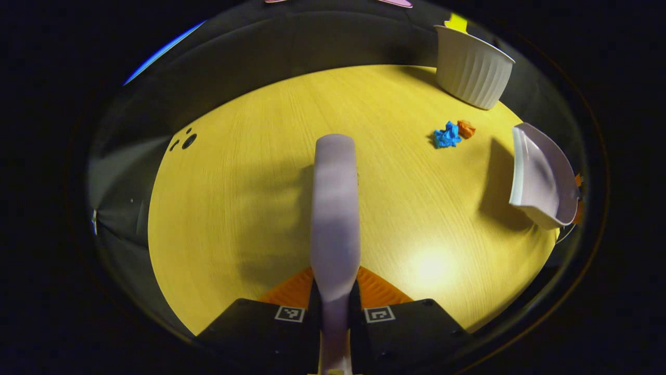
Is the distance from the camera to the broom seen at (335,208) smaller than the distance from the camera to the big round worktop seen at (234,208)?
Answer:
yes
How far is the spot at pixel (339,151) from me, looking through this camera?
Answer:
13.0 cm
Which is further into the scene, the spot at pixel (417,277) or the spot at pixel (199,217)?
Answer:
the spot at pixel (199,217)
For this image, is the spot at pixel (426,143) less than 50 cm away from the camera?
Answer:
yes
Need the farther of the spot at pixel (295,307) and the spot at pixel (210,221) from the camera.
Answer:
the spot at pixel (210,221)
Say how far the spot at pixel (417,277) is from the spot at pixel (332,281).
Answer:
11.0 cm
